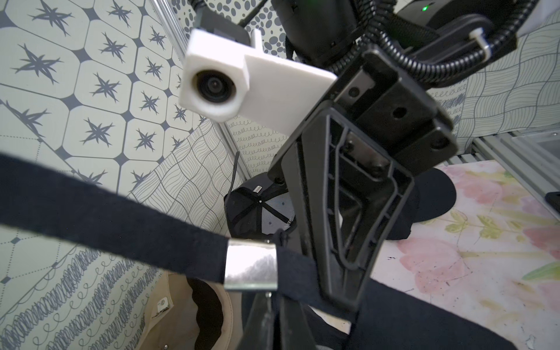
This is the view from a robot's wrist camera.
Can you measure the point at (498, 270) to the buckle at (250, 263)? Use inches.
=> ~18.3 inches
How far is the buckle at (250, 263) from where the picture was taken? Use inches.
=> ~2.9 inches
What is the depth value of the point at (198, 34)? Use inches.
=> ~3.6 inches
